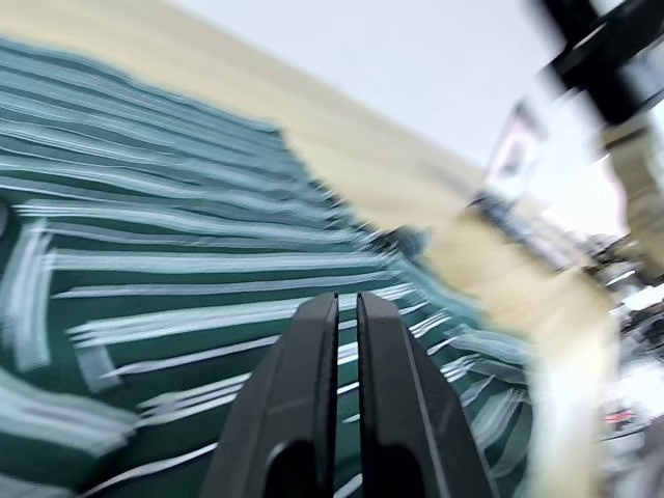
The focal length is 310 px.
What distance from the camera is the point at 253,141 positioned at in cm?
31.7

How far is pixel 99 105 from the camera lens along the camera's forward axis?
223 mm

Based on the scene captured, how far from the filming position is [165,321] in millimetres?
138

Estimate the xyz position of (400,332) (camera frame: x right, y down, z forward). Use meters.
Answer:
(0.015, 0.014, 0.072)

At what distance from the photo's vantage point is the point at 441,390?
6.0 centimetres

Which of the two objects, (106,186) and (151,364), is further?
(106,186)

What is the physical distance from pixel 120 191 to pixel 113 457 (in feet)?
0.45

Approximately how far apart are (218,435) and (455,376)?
158mm

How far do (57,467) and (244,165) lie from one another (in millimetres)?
234

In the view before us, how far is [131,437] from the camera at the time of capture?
10.3 cm

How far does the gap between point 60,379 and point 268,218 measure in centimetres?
15.3

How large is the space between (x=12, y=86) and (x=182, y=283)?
0.572 feet

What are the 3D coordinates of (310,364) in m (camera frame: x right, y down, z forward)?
(-0.005, 0.019, 0.064)

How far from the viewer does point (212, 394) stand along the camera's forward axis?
0.13 meters

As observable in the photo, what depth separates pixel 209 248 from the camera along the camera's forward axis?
0.18 m

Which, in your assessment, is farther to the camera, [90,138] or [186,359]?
[90,138]

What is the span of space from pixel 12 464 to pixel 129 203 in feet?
0.42

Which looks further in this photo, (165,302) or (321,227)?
(321,227)

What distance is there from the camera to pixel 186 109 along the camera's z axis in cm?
28.8

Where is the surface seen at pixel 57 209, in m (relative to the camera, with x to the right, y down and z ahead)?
(-0.130, -0.028, 0.146)

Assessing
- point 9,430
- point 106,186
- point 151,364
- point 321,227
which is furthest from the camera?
point 321,227

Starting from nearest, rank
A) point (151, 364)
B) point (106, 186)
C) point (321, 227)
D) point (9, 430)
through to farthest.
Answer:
point (9, 430) < point (151, 364) < point (106, 186) < point (321, 227)

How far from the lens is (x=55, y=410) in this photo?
0.10 meters
